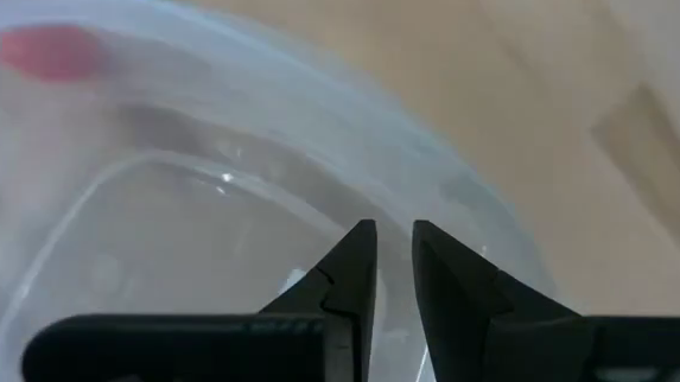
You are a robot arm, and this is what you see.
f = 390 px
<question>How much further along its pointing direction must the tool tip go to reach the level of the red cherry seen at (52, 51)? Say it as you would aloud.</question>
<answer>twenty-eight millimetres</answer>
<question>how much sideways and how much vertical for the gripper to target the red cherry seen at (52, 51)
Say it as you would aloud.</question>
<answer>one hundred nine millimetres to the left / fifty-one millimetres up</answer>
